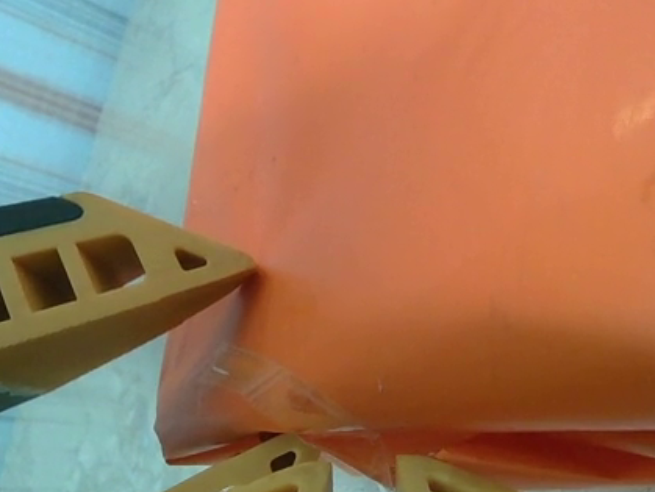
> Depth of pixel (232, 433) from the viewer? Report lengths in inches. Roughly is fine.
Roughly 5 inches from the viewpoint.
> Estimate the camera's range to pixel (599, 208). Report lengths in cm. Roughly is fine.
That's 7 centimetres.
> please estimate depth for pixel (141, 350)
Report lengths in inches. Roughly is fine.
Its depth is about 15 inches.
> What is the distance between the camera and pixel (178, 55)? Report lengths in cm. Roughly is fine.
The depth is 48 centimetres.
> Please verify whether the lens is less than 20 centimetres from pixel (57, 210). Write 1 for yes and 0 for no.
1
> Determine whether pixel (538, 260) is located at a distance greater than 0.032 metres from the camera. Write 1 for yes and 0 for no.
1
